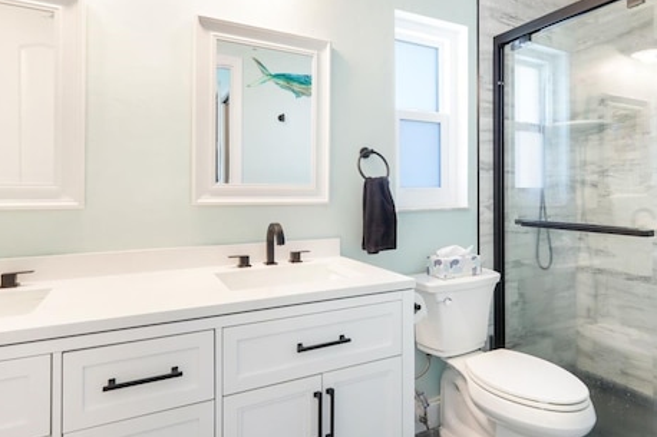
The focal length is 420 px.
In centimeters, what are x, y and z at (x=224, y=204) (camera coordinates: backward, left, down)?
(-167, 40, -6)

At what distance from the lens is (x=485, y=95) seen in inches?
86.8

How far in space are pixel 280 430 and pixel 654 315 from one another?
1.63m

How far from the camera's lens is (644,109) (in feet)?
5.63

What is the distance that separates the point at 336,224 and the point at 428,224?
1.72 ft

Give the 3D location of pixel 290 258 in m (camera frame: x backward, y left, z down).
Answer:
(-1.75, 0.15, 0.16)

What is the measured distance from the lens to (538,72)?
2115mm

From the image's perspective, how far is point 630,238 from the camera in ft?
5.81

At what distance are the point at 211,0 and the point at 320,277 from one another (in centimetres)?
117

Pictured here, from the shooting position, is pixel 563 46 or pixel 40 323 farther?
pixel 563 46

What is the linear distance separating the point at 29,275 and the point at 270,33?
1.22 m

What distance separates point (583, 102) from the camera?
78.2 inches

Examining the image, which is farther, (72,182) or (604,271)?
(604,271)

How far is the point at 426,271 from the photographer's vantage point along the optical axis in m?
2.07

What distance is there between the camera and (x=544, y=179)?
2.14 metres

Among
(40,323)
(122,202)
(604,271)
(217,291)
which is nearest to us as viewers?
(40,323)

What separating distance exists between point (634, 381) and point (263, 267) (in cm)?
169

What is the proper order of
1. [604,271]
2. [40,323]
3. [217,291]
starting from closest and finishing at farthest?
[40,323] → [217,291] → [604,271]

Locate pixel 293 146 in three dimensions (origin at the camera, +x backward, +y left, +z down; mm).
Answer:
(-1781, 145, -311)

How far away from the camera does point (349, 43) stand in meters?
1.86

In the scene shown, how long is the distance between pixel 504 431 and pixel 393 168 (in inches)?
47.4

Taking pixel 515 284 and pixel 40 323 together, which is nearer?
pixel 40 323

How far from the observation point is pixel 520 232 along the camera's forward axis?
2.23 m
